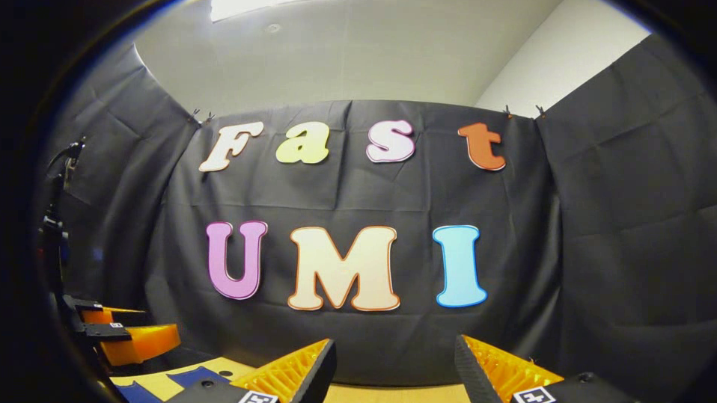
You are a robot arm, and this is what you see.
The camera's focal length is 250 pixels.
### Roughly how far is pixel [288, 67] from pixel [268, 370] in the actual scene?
2.104 m

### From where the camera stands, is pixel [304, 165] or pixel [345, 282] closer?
pixel [345, 282]

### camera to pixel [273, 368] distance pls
0.088 m

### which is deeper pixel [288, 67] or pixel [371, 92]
pixel [371, 92]

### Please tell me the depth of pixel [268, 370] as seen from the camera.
0.084 m

